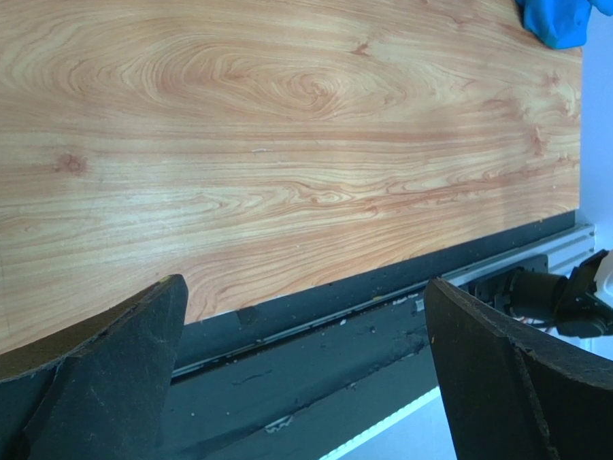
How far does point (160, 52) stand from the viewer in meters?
0.284

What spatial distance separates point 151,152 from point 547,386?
26.7 centimetres

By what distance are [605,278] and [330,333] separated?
29.9cm

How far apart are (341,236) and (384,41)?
0.188 m

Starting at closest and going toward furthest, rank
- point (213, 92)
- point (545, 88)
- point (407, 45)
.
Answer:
point (213, 92)
point (407, 45)
point (545, 88)

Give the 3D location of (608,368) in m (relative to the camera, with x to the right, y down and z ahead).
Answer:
(0.052, 0.024, 0.075)

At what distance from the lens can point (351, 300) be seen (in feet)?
1.384

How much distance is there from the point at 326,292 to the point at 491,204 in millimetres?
284

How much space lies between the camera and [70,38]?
0.252m

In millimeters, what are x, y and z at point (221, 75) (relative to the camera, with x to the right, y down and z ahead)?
(-60, -110, 313)

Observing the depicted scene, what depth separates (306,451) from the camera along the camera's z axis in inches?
15.08

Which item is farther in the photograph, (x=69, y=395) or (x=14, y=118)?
(x=14, y=118)

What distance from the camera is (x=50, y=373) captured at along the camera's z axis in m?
0.071

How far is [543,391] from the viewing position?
0.242ft

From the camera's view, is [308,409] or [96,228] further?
[308,409]

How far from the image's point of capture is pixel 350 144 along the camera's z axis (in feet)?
1.303

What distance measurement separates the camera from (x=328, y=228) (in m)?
0.388

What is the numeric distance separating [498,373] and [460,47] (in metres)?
0.481

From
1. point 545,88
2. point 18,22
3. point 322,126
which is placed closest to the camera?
point 18,22

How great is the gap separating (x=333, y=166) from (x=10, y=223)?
241mm

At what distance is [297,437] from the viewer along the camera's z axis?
1.233 ft

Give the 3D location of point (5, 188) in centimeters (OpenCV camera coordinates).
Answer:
(-16.4, -2.2, 23.9)

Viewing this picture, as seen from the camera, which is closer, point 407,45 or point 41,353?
point 41,353
